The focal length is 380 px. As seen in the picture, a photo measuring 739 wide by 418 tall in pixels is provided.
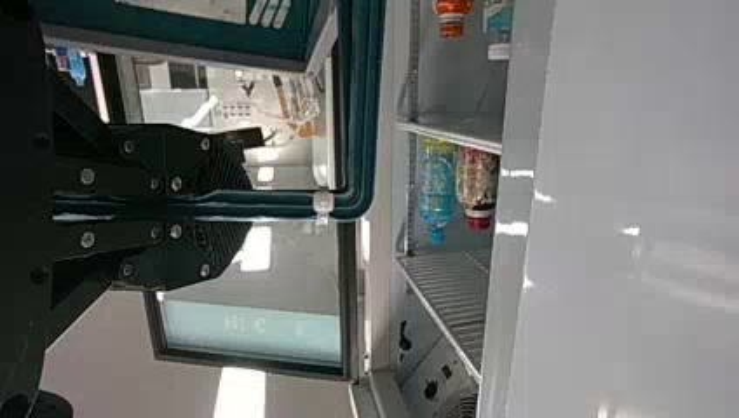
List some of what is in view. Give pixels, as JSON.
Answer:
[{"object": "teal basket handle", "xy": [366, 96]}]

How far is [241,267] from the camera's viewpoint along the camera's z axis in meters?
0.697
